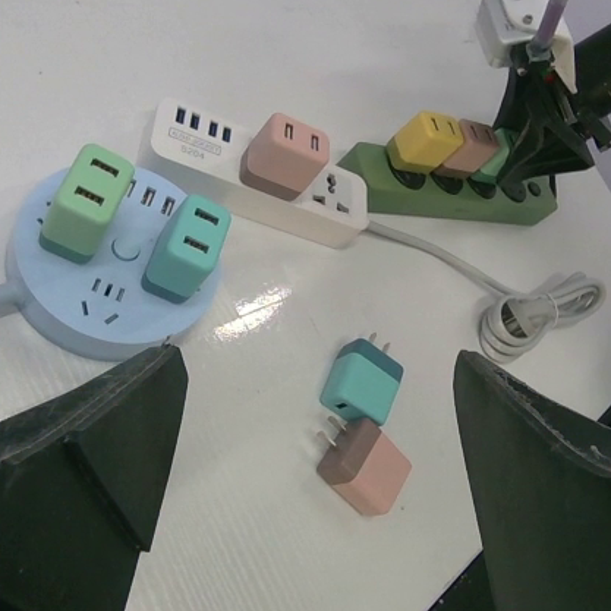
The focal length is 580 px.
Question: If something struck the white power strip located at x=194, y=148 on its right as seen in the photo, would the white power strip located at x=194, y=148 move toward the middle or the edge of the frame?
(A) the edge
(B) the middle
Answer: A

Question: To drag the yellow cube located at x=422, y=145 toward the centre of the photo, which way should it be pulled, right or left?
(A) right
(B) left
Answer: B

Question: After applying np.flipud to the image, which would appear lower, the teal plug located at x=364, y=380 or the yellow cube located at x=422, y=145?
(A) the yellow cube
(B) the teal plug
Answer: A

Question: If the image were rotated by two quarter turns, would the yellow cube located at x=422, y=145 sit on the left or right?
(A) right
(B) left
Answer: B

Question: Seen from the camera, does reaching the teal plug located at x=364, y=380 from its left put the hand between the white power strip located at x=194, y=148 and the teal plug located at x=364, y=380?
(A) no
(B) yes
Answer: B

